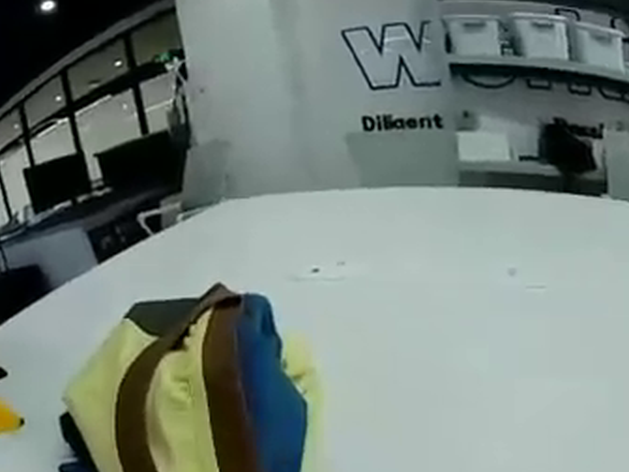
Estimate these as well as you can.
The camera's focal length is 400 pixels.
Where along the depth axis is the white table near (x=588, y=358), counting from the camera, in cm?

about 24.3 cm

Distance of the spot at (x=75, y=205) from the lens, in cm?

about 253.3 cm

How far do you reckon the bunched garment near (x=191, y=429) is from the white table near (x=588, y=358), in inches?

about 11.2 in

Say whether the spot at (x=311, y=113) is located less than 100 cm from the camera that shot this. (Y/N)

N

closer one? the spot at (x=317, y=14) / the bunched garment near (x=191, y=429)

the bunched garment near (x=191, y=429)

